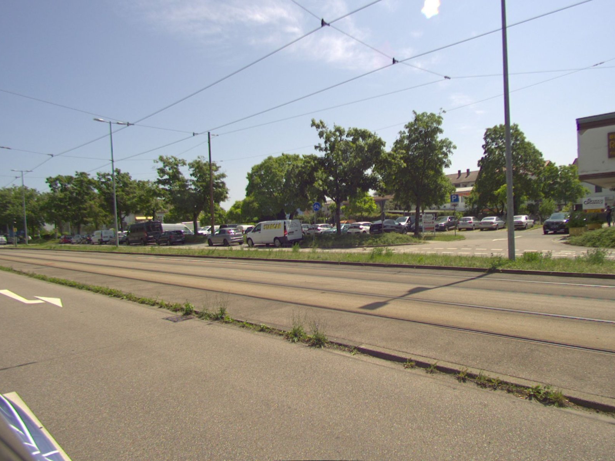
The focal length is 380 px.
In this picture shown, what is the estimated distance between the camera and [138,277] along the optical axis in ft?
45.9

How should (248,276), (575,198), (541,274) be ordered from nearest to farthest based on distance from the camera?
1. (541,274)
2. (248,276)
3. (575,198)

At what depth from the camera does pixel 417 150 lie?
30694 mm

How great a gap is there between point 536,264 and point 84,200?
245 feet

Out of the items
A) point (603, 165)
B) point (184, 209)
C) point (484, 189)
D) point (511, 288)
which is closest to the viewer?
point (511, 288)

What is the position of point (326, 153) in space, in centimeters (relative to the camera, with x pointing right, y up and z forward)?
(147, 573, 2926)

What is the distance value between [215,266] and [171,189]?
29.8m

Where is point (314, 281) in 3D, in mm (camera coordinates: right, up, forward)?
(203, -1359, 10573)

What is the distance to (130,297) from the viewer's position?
30.2 feet

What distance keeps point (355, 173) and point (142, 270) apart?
15.3 m

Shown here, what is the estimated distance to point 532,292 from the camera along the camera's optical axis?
7471 mm

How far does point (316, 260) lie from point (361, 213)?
4122 cm

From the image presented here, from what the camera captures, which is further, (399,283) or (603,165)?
(603,165)

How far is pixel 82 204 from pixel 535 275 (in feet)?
250

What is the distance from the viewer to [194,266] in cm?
1740

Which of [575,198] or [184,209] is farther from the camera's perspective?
[575,198]

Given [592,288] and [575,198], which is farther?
[575,198]

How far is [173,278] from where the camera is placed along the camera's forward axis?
13062 millimetres

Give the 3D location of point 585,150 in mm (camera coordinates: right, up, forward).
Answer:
(16775, 4732, 22438)

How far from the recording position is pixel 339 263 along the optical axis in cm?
1358

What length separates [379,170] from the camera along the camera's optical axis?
27218 mm

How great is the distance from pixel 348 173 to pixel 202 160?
75.1ft

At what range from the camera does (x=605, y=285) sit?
7.75 meters
